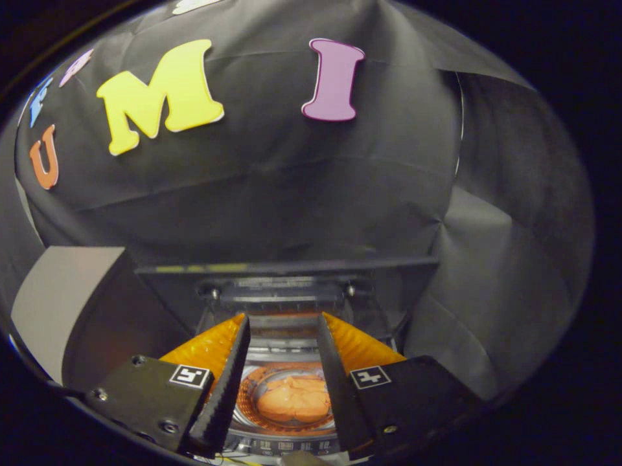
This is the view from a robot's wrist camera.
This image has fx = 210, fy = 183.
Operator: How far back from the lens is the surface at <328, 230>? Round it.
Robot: 67 cm from the camera.
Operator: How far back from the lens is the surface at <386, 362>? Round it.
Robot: 8 cm from the camera.
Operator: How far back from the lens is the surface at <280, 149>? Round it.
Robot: 48 cm from the camera.
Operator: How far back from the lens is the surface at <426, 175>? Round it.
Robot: 49 cm from the camera.
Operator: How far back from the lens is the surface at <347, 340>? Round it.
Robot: 11 cm from the camera.
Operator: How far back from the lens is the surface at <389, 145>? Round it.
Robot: 48 cm from the camera.
